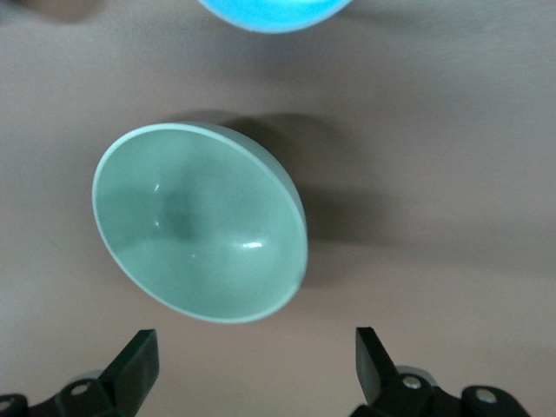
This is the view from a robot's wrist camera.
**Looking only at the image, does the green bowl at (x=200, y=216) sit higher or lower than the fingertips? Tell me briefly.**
In the image, the green bowl at (x=200, y=216) appears higher than the fingertips.

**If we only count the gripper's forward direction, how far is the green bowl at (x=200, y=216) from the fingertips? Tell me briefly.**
9.7 cm from the fingertips.

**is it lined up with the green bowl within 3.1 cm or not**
no

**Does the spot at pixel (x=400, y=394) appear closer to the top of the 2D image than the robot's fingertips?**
No.

